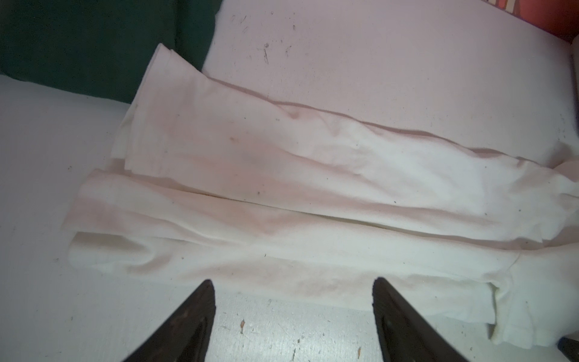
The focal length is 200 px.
The range from the camera to the folded dark green t-shirt at column 93, row 41 is 157mm.
The camera is separated from point column 188, row 120 by 197mm.
Of point column 365, row 290 and point column 94, row 65, the one sitting further away is point column 365, row 290.
Of point column 211, row 98 and point column 125, row 225, nearest the camera position is point column 125, row 225.
Measured point to point, the folded dark green t-shirt at column 93, row 41 and point column 278, row 114 are 157mm apart.
distance from point column 211, row 98 to point column 188, row 120 is roughly 31mm
The direct distance between point column 125, row 225 and point column 94, row 65 works out to 121mm.
In this image, the depth of point column 278, row 114 is roughly 219mm.
